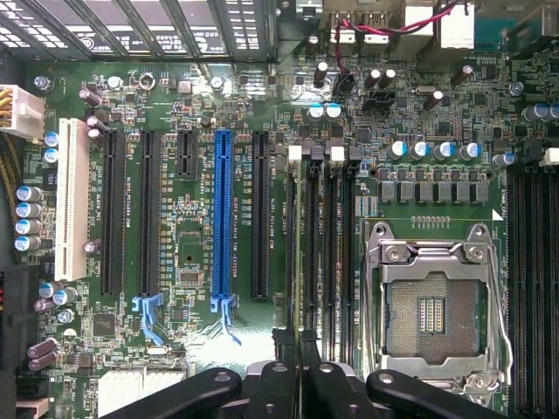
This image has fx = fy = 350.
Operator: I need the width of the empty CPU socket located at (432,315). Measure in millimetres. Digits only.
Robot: 45
